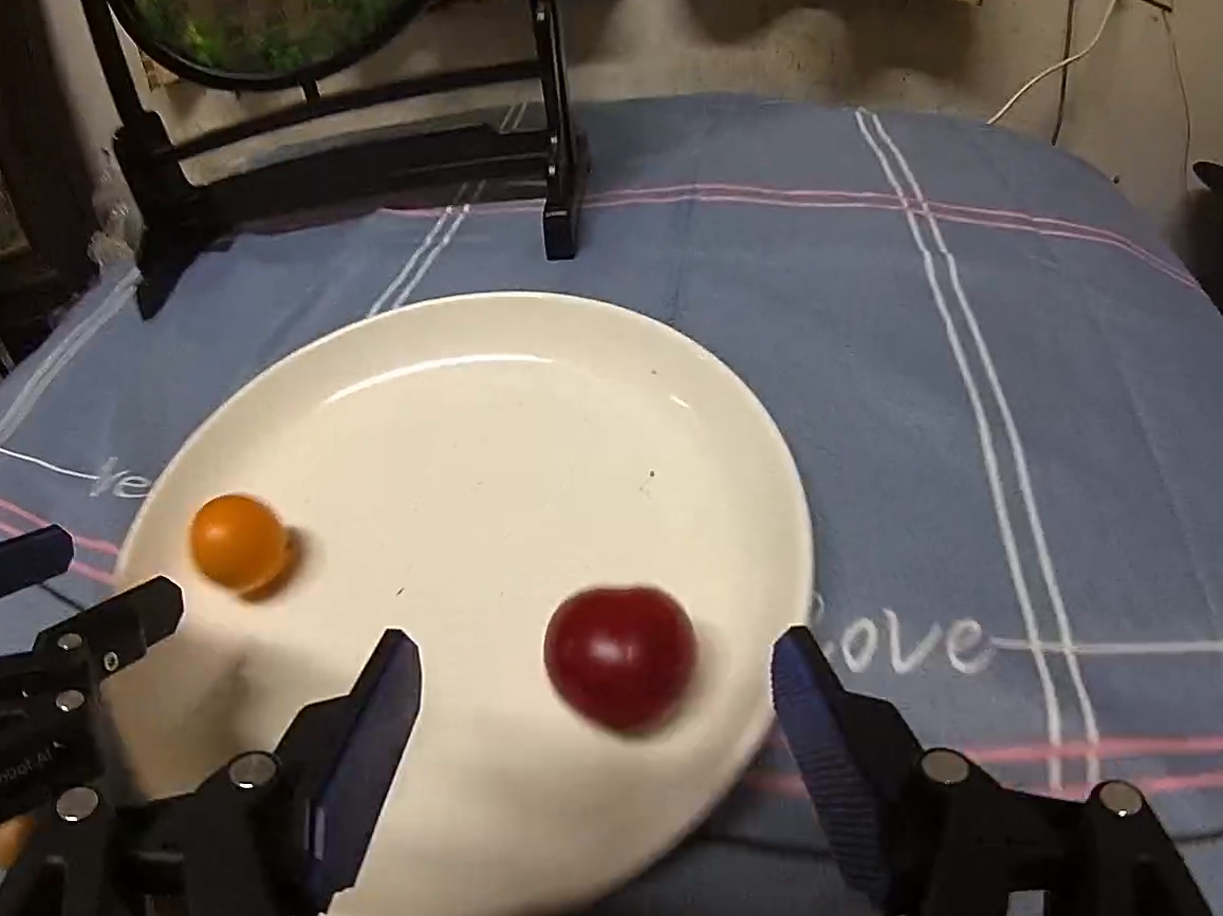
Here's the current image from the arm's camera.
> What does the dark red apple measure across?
4.1 cm
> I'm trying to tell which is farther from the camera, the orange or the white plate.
the white plate
